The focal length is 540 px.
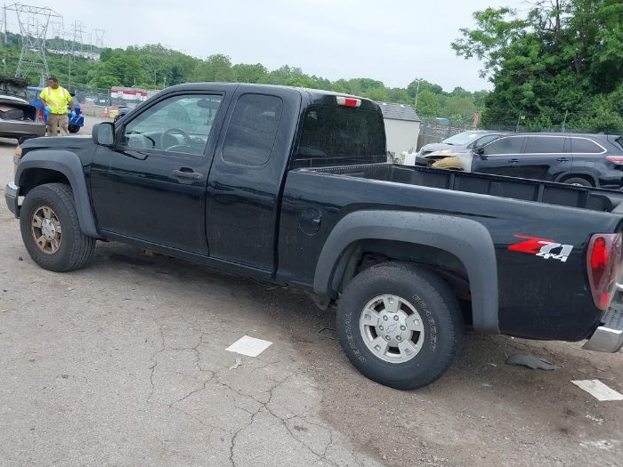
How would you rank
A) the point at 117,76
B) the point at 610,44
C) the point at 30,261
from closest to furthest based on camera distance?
the point at 30,261 → the point at 610,44 → the point at 117,76

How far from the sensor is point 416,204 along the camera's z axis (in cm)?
341

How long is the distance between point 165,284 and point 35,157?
5.59ft

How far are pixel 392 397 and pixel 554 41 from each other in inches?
960

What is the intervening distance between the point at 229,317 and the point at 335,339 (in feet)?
3.07

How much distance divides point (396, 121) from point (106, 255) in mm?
21369

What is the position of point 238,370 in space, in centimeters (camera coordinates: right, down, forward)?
(-50, 94, 373)

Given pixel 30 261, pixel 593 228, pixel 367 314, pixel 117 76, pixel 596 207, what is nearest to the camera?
pixel 593 228

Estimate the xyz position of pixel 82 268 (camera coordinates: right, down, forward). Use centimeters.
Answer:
(-226, 34, 542)

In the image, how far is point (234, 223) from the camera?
13.6ft

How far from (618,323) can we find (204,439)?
2.50 metres

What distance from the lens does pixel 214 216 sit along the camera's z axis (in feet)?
13.9

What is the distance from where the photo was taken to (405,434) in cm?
314

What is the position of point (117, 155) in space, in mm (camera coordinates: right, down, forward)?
(-1693, -681, 4795)

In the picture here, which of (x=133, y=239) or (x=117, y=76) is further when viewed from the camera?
(x=117, y=76)

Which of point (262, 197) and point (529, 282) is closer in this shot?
point (529, 282)

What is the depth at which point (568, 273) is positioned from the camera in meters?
2.98

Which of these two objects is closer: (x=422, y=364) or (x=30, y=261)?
(x=422, y=364)

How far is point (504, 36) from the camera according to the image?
2451 cm

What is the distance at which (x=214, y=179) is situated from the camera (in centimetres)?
421

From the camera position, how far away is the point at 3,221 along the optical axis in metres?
7.13

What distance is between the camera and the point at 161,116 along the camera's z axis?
15.5 feet

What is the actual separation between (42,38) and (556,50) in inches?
1808
